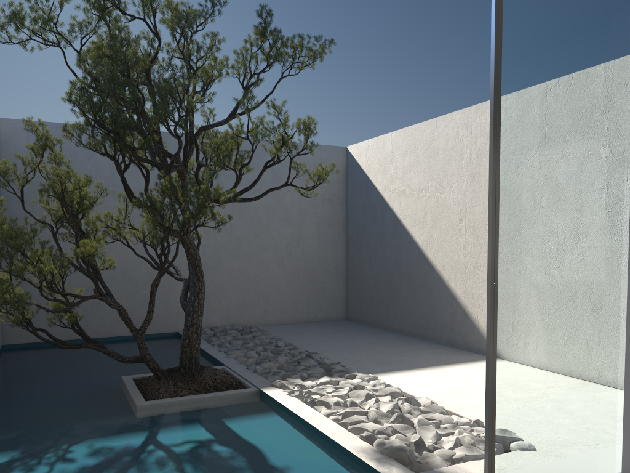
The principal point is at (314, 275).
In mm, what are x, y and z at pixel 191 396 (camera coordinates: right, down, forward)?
(-1004, 983, 4430)

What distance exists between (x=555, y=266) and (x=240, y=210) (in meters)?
5.91

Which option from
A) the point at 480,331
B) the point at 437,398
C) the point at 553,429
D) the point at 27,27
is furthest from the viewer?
the point at 480,331

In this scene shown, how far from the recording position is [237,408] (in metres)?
4.24

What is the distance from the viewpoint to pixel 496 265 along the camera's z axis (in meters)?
2.35

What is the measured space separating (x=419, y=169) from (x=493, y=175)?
4.77m

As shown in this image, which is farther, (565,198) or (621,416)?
(621,416)

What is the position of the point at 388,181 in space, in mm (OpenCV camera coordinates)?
(1027, -1320, 7599)

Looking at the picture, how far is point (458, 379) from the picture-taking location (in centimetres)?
494

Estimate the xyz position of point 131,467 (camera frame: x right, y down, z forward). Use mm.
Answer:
(-1054, 1103, 3134)

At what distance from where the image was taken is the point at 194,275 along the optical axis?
477 centimetres

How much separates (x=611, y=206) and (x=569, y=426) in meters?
1.09

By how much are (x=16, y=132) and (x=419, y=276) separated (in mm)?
5302

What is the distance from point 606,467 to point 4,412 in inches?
161

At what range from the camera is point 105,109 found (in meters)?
3.77

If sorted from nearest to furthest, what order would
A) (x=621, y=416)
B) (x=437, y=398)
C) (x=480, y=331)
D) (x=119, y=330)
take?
(x=621, y=416), (x=437, y=398), (x=480, y=331), (x=119, y=330)

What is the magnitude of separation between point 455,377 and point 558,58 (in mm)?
3175

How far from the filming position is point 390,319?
7.66 metres

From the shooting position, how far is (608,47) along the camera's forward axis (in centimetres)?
260

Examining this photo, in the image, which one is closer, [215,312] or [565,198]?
[565,198]

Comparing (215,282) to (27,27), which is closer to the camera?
(27,27)

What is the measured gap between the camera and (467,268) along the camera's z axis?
20.4 feet

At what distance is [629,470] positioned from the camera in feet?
9.02
